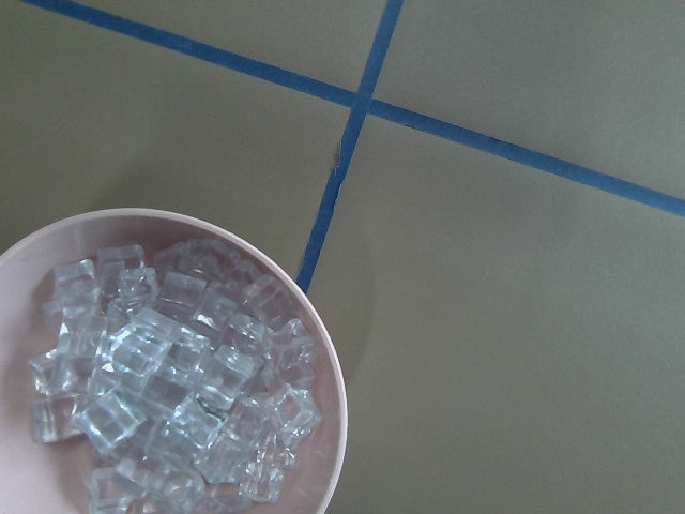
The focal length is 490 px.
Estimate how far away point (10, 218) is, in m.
0.332
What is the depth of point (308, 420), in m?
0.287
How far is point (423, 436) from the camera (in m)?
0.333
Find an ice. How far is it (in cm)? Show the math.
Pixel: (54, 412)
Opposite edges: (55, 397), (57, 442)
Apparent size = √((57 - 55)² + (442 - 397)²) = 45 px
Real size ≈ 2.6 cm
Depth = focal length × real size / apparent size = 490 × 2.6 / 45 = 28.3 cm
